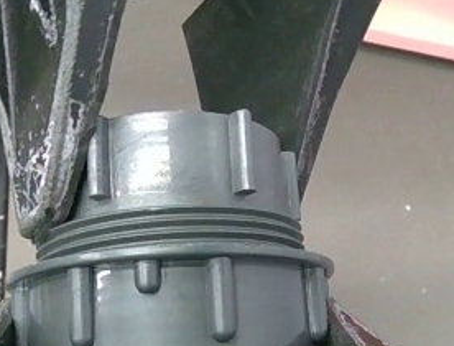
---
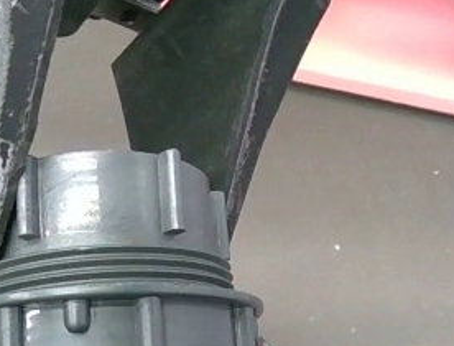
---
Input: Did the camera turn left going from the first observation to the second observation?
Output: no
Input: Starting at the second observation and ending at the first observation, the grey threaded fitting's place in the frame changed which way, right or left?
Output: right
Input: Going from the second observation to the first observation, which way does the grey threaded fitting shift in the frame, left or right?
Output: right
